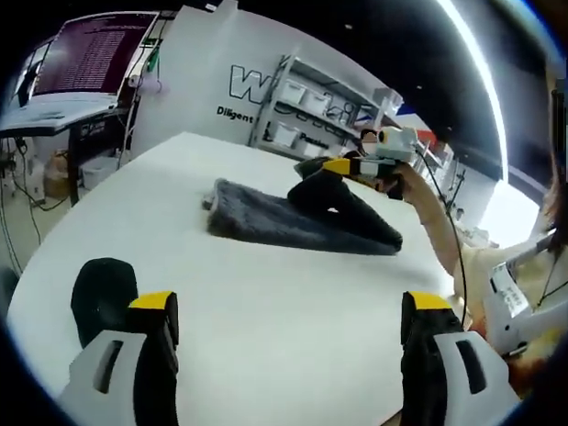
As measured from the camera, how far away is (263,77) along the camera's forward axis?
7.350 ft

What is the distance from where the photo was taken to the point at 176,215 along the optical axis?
10.11 inches

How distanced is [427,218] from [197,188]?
1.537ft

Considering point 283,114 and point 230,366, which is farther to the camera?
point 283,114

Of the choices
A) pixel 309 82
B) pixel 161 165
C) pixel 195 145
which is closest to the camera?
pixel 161 165

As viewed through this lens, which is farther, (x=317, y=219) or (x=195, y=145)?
(x=195, y=145)

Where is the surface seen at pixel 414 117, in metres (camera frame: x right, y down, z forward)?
(3.023, -2.206, 3.384)

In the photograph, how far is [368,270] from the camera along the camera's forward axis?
0.31m

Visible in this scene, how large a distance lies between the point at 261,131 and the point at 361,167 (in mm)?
1993

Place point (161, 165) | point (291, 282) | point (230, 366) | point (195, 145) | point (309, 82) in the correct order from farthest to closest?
point (309, 82)
point (195, 145)
point (161, 165)
point (291, 282)
point (230, 366)

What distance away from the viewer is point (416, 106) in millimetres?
3004

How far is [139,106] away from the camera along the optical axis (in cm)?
175.1

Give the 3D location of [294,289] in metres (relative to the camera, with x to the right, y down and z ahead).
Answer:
(0.011, 0.090, 0.216)

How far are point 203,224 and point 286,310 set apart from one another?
16.8cm

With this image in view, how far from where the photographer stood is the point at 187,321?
0.13m

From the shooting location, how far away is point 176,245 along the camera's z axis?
20.5 cm

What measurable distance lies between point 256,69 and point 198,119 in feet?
3.49

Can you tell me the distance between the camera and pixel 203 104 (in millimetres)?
2157

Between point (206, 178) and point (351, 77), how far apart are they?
3.33 metres

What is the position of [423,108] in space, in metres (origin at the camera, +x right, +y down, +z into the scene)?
(2.998, -2.242, 2.943)

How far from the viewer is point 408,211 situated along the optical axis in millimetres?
1183

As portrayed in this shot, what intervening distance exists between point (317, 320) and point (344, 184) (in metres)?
0.26

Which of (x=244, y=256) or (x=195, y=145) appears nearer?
(x=244, y=256)
